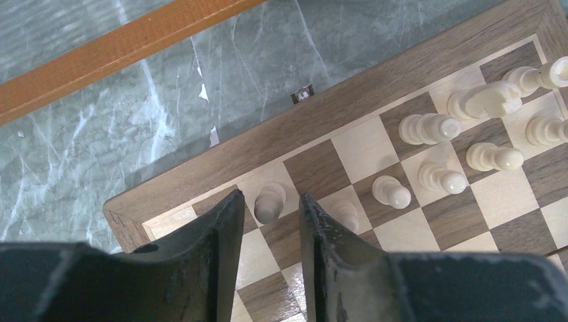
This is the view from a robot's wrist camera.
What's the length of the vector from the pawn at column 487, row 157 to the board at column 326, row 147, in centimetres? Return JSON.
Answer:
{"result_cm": 8.5}
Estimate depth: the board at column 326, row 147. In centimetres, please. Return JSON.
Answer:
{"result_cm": 16.8}
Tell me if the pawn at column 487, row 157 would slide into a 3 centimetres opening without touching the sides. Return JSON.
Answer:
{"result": true}
